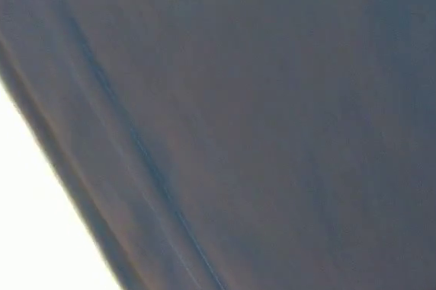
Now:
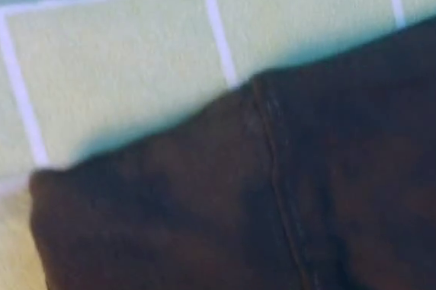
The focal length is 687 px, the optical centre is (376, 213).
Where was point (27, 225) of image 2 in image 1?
out of view
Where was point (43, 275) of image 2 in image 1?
out of view
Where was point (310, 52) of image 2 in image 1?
out of view
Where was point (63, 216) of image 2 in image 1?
out of view
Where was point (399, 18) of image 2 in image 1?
out of view
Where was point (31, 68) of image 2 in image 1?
out of view
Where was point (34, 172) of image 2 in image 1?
out of view
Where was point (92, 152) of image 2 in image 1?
out of view
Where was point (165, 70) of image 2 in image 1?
out of view
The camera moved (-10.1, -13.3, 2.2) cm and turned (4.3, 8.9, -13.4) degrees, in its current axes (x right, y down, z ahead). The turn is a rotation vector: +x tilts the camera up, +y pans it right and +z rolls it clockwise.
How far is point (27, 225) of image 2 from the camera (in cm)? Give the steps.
Same point in image 1: out of view, so can't triangulate
Depth ≈ 16.0 cm
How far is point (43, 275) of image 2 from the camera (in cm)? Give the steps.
Same point in image 1: out of view, so can't triangulate
Depth ≈ 16.2 cm
